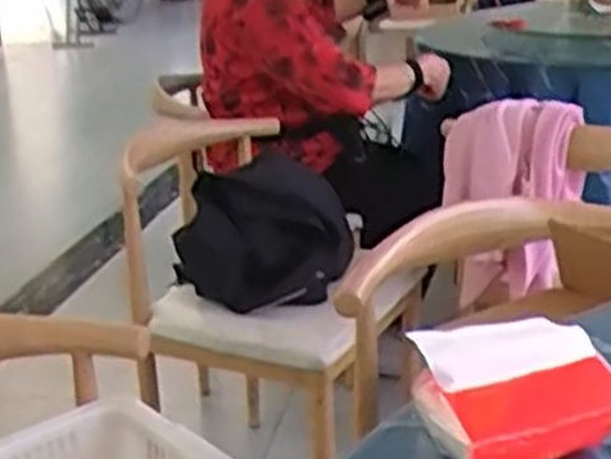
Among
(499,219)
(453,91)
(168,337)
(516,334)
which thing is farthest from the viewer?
(453,91)

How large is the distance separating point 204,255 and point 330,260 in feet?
0.768

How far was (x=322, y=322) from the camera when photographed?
1.612m

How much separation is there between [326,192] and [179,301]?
339mm

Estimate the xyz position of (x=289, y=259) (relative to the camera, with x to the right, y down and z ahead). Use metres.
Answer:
(-0.027, 0.049, 1.617)

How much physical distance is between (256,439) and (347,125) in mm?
739

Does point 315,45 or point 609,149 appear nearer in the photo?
point 609,149

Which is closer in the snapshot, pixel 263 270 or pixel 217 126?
pixel 263 270

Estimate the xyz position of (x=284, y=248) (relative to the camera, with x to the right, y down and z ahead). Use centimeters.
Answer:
(-3.5, 3.2, 161.1)

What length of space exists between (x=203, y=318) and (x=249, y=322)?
0.268ft

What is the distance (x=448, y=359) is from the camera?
2.064ft

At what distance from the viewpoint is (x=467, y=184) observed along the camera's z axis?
5.591 ft

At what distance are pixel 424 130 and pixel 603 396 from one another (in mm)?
1862

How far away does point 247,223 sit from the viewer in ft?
5.213

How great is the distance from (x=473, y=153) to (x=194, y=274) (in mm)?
532

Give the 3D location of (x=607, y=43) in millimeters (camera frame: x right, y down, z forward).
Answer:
(758, -467, 2495)

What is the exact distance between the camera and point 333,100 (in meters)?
1.904

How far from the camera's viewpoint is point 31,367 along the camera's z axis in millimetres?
2319

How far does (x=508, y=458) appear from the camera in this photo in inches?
23.35

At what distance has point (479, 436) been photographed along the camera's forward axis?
600 mm

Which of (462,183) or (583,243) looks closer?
(583,243)

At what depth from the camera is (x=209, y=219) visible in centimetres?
169.2

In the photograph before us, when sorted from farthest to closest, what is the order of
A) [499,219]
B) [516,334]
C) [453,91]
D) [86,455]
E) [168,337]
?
[453,91] > [168,337] > [499,219] > [86,455] > [516,334]
